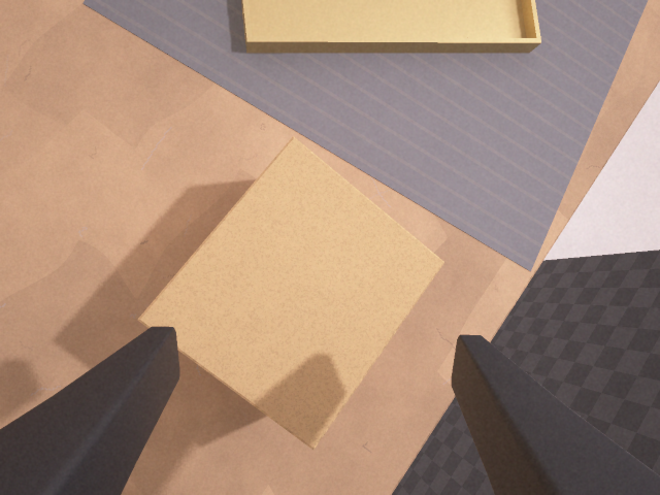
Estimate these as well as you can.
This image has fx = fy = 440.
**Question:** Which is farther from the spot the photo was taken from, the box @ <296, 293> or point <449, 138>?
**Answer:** Point <449, 138>.

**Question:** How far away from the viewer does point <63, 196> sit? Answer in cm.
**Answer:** Around 20.3cm.

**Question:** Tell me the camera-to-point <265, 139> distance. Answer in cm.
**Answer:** Around 22.6cm.

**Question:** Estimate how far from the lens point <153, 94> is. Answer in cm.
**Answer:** Around 21.6cm.

